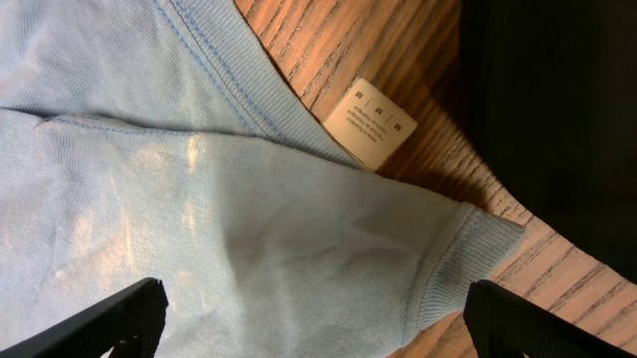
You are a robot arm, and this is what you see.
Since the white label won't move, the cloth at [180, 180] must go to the right in the image to meet it.
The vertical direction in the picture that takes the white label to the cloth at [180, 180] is down.
